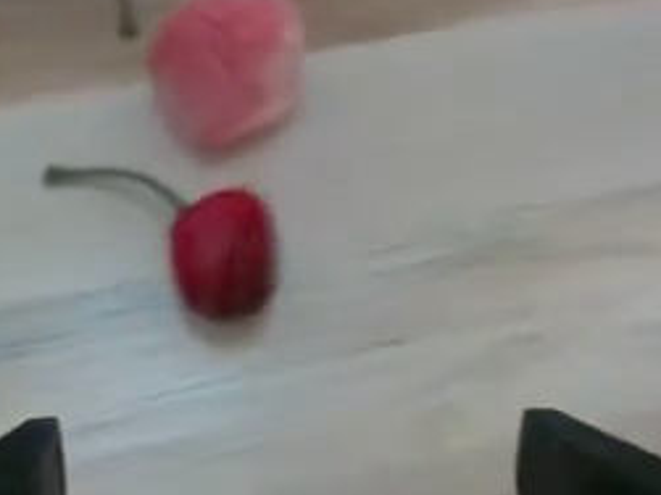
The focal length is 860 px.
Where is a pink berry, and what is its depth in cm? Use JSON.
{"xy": [227, 53], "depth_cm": 15.6}
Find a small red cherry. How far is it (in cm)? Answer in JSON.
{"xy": [219, 227], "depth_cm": 15.1}
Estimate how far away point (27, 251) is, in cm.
16.6
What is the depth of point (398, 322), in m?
0.16
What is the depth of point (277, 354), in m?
0.16
